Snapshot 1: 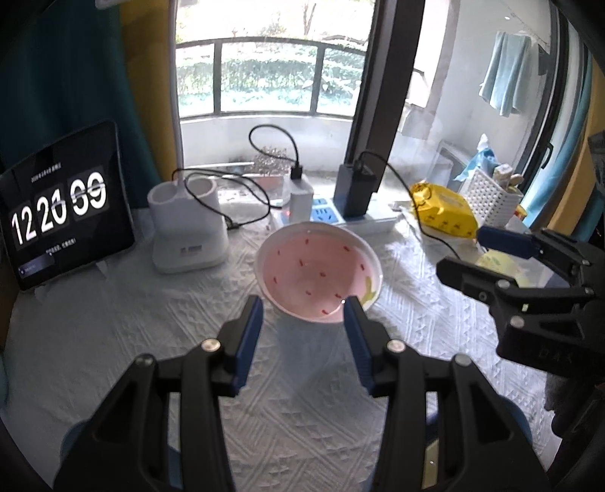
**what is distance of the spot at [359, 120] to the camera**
Approximately 40.5 centimeters

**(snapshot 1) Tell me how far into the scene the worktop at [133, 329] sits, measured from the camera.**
Approximately 18.4 centimeters

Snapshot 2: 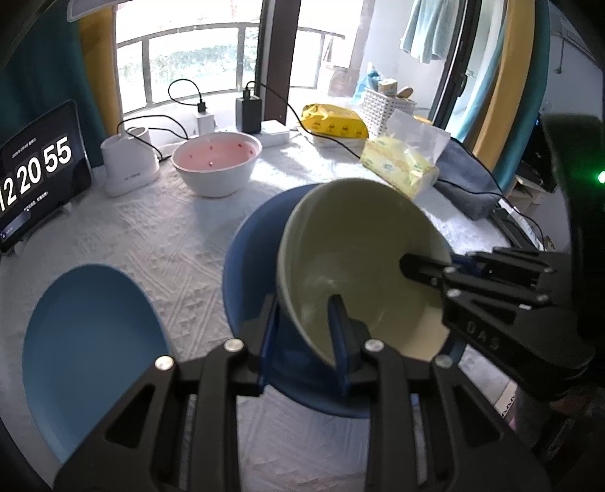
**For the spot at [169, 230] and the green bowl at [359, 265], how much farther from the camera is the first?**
Approximately 7.7 centimeters

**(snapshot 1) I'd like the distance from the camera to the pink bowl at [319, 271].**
Approximately 26.5 centimeters

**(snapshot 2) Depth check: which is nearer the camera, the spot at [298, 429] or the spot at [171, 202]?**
The spot at [298, 429]

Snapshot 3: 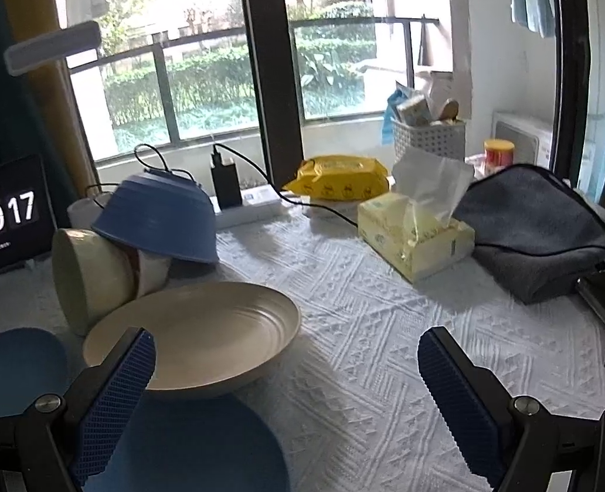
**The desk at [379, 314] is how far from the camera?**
Approximately 34.1 centimeters

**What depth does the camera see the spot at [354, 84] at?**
Approximately 206.0 centimeters

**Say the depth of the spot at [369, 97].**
Approximately 212.3 centimeters

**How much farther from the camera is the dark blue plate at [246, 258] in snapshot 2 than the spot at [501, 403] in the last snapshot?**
6.5 centimeters

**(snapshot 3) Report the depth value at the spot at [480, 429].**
Approximately 7.2 centimeters

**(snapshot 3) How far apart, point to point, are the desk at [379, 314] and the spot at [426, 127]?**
Approximately 29.7 centimeters

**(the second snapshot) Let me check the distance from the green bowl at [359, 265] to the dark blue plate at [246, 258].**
Approximately 8.1 centimeters

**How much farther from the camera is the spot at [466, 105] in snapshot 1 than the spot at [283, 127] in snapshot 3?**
86.4 centimeters

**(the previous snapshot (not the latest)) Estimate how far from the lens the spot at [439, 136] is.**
Approximately 31.4 centimeters

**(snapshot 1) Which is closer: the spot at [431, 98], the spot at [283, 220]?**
The spot at [283, 220]

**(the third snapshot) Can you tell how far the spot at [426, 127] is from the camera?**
Approximately 48.5 centimeters

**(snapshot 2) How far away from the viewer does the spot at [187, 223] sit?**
Approximately 25.3 centimeters

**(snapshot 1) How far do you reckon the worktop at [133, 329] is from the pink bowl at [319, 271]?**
Approximately 22.2 centimeters

